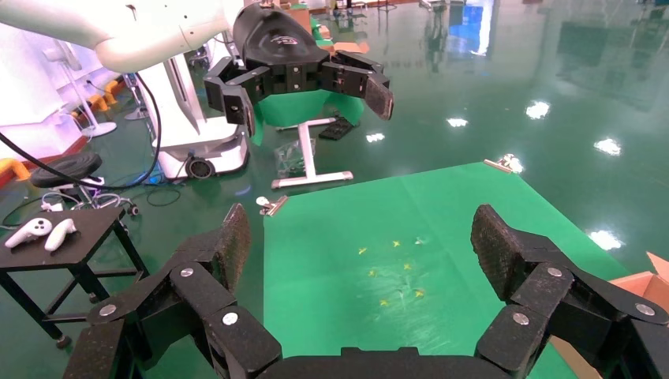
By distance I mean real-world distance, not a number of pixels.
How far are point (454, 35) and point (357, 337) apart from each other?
2.040m

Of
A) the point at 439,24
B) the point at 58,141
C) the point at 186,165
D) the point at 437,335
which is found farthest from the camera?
the point at 439,24

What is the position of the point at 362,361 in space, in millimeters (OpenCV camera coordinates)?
(5, 33, 68)

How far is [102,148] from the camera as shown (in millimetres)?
1369

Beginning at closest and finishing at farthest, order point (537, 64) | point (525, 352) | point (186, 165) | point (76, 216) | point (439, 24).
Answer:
point (525, 352) → point (76, 216) → point (186, 165) → point (537, 64) → point (439, 24)

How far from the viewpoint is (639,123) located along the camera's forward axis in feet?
3.342

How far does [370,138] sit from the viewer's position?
1.024m

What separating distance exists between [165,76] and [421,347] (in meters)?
0.828

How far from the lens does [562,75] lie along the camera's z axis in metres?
1.392

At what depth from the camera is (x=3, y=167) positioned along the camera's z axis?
1233 millimetres

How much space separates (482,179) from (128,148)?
1278 millimetres

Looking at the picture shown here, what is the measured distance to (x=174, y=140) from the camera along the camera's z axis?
92.9 centimetres

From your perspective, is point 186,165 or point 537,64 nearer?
point 186,165

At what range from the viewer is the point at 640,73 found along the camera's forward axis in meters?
1.369

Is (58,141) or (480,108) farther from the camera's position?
(58,141)

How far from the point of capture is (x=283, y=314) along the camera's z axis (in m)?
0.522

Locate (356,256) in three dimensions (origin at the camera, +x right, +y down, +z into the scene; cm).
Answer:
(3.6, 11.3, 62.1)

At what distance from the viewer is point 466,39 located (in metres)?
1.970

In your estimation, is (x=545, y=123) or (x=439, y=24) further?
(x=439, y=24)

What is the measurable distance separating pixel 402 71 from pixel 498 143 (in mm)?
755

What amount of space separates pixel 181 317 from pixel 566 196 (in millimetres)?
845

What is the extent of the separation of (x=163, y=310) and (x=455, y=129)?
3.496 feet

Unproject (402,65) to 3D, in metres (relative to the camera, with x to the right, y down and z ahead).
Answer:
(0.317, -0.612, 1.649)
